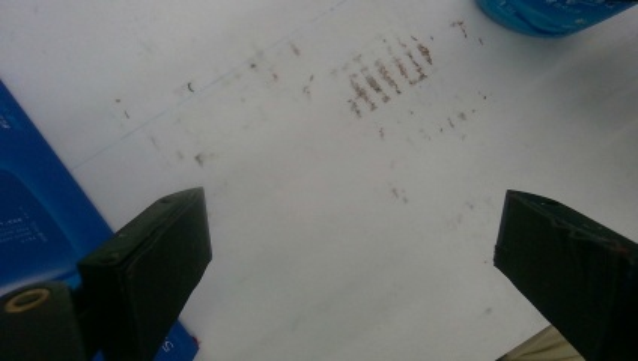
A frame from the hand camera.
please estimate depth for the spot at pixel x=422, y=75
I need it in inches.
9.5 inches

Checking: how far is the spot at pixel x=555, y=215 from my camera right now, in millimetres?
75 millimetres

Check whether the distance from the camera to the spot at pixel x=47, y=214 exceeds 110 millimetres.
Yes

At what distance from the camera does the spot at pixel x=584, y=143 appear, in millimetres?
255 millimetres

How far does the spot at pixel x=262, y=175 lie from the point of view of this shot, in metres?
0.237 metres

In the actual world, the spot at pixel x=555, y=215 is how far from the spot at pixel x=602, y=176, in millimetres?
251 millimetres

